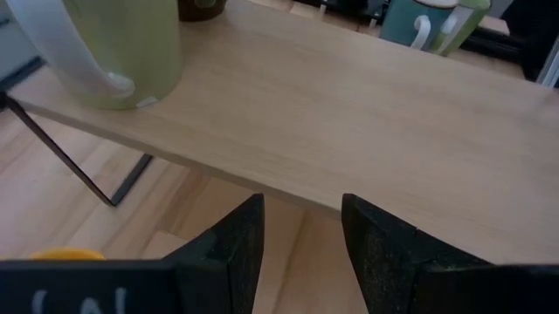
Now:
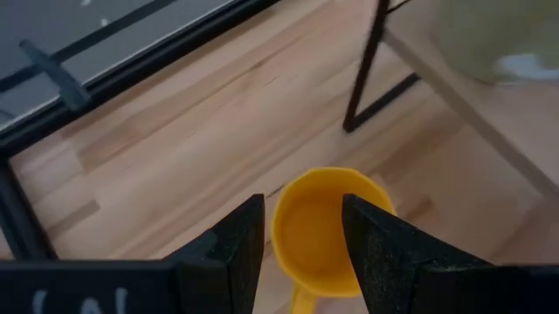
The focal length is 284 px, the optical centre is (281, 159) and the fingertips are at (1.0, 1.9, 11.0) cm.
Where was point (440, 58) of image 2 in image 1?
[77, 107]
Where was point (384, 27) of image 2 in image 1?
[12, 97]
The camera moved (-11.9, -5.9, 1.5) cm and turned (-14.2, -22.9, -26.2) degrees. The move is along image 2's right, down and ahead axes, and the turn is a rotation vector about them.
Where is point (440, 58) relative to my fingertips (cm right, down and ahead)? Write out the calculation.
Match in image 1: (77, 107)
Lens distortion: small
Without the rotation = (77, 107) rotated by (14.2, 22.9, 26.2) degrees = (256, -12)
Disparity in x = 256 - 440 = -184 px
Pixels from centre = 256 - 281 = -25 px
Depth = (focal length · move right - pixels from centre · move ahead) / disparity = (284 · (-11.9) - (-25) · 1.5) / (-184) = (-3379.6 - (-37.5)) / (-184) = -3342.1 / (-184) = 18.2 cm
Right of the camera ≈ 10.3 cm
Down from the camera ≈ -6.6 cm
From the fingertips = (right, down, depth) - fingertips = (10.3, -6.6, 18.2) - (1.0, 1.9, 11.0) = (9.3, -8.5, 7.2) cm
Would closing now pinch that exact spot? no
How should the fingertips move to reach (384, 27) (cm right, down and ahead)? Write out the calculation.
Match in image 1: (12, 97)
Lens distortion: small
Without the rotation = (12, 97) rotated by (14.2, 22.9, 26.2) degrees = (213, -38)
Disparity in x = 213 - 384 = -171 px
Pixels from centre = 213 - 281 = -68 px
Depth = (focal length · move right - pixels from centre · move ahead) / disparity = (284 · (-11.9) - (-68) · 1.5) / (-171) = (-3379.6 - (-102)) / (-171) = -3277.6 / (-171) = 19.2 cm
Right of the camera ≈ 7.0 cm
Down from the camera ≈ -9.1 cm
From the fingertips = (right, down, depth) - fingertips = (7.0, -9.1, 19.2) - (1.0, 1.9, 11.0) = (6.0, -11.0, 8.2) cm
Would closing now pinch that exact spot? no
